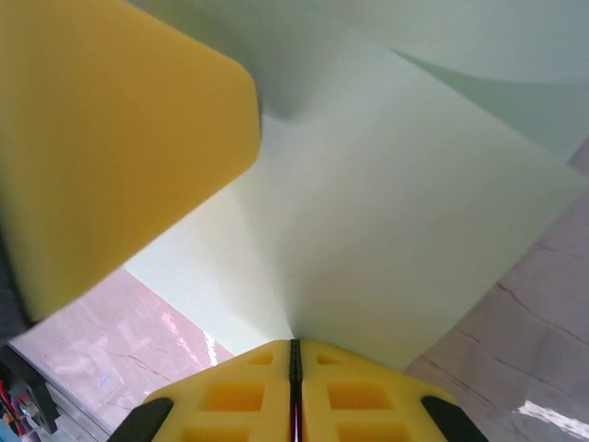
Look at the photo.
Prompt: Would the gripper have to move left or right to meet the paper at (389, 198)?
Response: Right.

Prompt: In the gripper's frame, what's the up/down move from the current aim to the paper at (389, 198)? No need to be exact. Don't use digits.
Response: Up by five centimetres.

